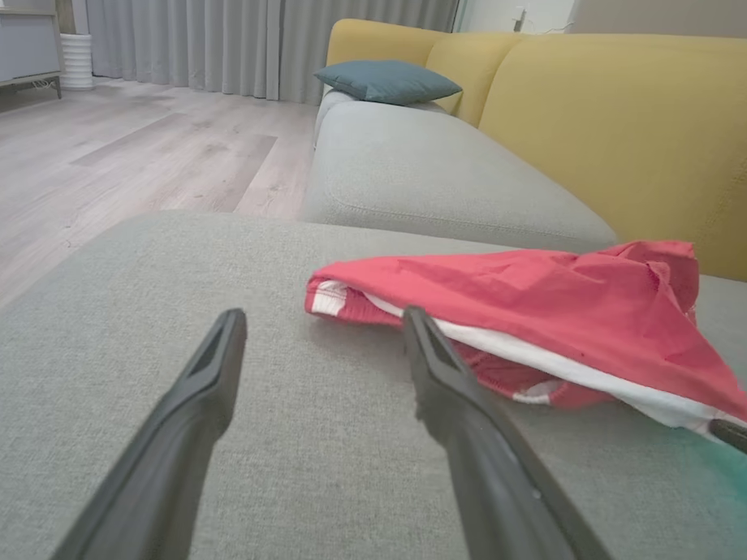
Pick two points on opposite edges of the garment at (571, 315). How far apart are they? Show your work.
True span ≈ 25.7 cm
Opposite edges: (322, 268), (708, 342)
Apparent span = √((708 − 322)² + (342 − 268)²) = 393 px
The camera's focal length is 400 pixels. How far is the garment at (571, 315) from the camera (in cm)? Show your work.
Distance from the camera = focal length × true span ÷ apparent span = 400 × 25.7 ÷ 393 = 26.2 cm
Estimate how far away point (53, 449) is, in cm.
20.4
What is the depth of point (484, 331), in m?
0.251
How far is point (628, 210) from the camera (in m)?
0.734
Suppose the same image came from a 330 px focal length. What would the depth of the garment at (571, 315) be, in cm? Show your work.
Distance from the camera = focal length × true span ÷ apparent span = 330 × 25.7 ÷ 393 = 21.6 cm
